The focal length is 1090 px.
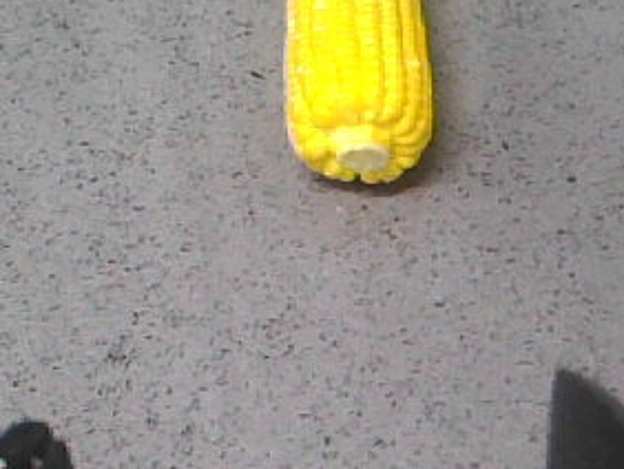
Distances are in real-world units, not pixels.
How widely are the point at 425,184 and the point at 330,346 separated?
7.5 cm

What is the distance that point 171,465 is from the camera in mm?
319

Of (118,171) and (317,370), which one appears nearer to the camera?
(317,370)

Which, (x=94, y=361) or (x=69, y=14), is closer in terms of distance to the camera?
(x=94, y=361)

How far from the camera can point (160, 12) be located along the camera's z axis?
1.458 feet

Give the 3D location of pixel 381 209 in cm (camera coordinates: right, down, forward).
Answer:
(2.4, -0.9, 37.8)

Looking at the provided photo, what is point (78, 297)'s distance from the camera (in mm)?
356

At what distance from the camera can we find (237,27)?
43.8cm

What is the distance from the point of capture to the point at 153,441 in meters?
0.324

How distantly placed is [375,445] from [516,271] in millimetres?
79

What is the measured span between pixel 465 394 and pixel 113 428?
106 mm

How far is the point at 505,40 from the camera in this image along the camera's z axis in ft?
1.409

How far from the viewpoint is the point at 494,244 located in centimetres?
36.7

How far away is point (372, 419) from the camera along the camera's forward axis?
1.074ft

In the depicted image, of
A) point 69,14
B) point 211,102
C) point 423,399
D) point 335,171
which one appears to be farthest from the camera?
point 69,14

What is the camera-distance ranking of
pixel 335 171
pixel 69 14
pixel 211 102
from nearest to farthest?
pixel 335 171, pixel 211 102, pixel 69 14

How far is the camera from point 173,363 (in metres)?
0.341

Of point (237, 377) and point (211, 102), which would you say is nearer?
point (237, 377)

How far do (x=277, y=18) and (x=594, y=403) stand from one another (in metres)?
0.347

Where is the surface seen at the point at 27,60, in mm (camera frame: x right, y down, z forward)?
(-112, -69, 427)

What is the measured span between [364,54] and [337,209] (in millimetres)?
55

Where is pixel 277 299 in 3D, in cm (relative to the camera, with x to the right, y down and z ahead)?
(-1.1, 2.1, 35.5)

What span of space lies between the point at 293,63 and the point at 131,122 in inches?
2.78
